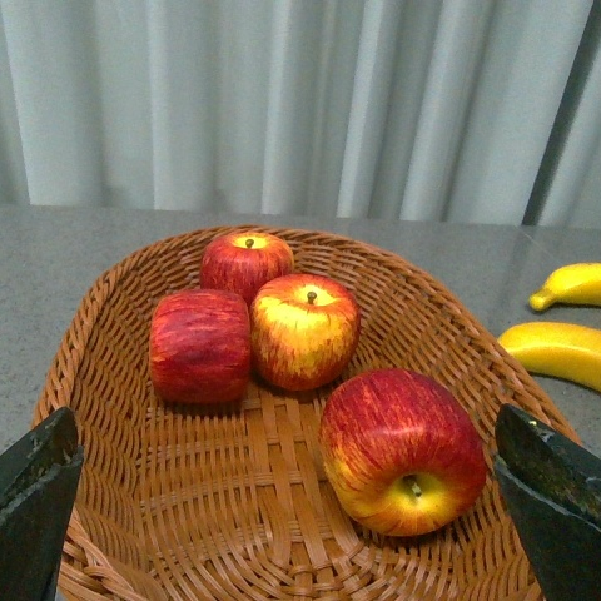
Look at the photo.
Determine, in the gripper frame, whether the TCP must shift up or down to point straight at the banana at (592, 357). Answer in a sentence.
For pointing at the banana at (592, 357), the required vertical shift in the end effector's frame is down.
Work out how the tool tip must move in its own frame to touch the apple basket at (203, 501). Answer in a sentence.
Using the gripper's own axes, the move from the fingertips to the apple basket is 0.9 inches to the left, 5.4 inches down and 3.5 inches forward.
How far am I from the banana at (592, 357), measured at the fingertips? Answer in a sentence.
The banana at (592, 357) sits 13.5 inches from the gripper's fingertips.
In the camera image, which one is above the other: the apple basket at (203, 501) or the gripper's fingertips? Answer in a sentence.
In the camera image, the gripper's fingertips are above the apple basket at (203, 501).
